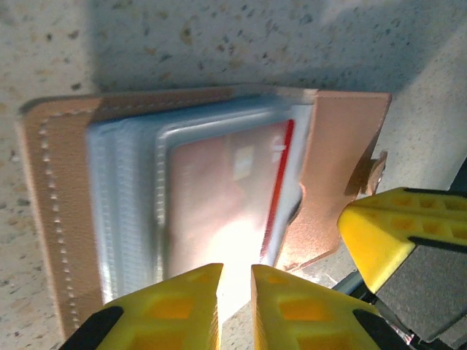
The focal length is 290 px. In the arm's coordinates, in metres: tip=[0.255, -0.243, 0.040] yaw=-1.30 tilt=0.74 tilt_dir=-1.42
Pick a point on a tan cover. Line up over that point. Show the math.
Tan cover: pixel (347, 120)
Going straight down, the gripper lands at: (215, 258)
Error right in the image ≈ 0.082 m
Error up in the image ≈ 0.029 m
Image right, in the arm's axes = (cos(yaw), sin(yaw)) = (cos(-1.30), sin(-1.30)) = (0.267, -0.964)
Image up, in the arm's axes = (-sin(yaw), cos(yaw)) = (0.964, 0.267)
Move = error right * image right + error up * image up = 0.082 * (0.267, -0.964) + 0.029 * (0.964, 0.267) = (0.050, -0.071) m
Goal = tip + move = (0.255, -0.243) + (0.050, -0.071) = (0.305, -0.314) m
Distance to move = sqrt(0.050^2 + (-0.071)^2) = 0.087 m
Lined up before moving (within 0.02 m)? 0.087 >= 0.02, so no
